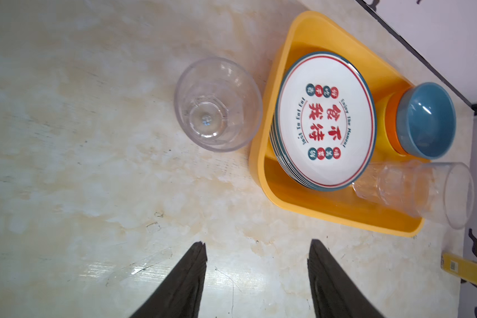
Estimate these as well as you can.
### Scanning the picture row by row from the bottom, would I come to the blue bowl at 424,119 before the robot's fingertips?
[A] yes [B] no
[B]

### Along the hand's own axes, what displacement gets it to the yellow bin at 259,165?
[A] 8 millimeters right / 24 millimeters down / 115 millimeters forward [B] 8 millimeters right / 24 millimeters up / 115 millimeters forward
[A]

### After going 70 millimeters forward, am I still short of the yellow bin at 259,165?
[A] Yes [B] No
[A]

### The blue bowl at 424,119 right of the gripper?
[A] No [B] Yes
[B]

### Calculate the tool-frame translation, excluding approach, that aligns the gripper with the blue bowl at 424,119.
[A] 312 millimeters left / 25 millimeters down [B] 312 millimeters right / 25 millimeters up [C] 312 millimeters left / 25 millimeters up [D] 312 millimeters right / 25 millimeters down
[D]

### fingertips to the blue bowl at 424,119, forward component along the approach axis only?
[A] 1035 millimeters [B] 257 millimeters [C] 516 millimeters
[B]

